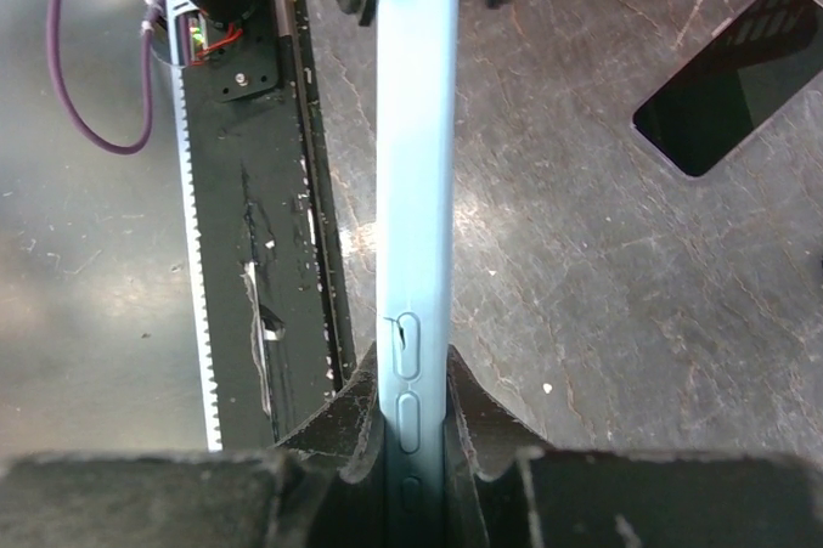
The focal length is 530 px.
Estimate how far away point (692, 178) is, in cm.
38.4
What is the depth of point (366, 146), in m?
0.454
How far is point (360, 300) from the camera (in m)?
0.443
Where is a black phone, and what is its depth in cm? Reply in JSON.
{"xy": [781, 41], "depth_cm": 37.4}
